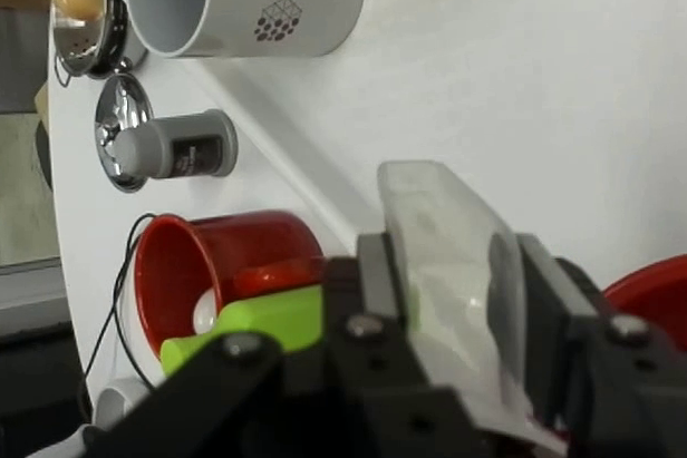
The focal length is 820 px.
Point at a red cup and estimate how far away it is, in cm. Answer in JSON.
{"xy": [200, 240], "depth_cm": 43.1}
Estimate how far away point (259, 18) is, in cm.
39.0
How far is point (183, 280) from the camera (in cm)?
49.4
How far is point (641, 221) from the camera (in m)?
0.323
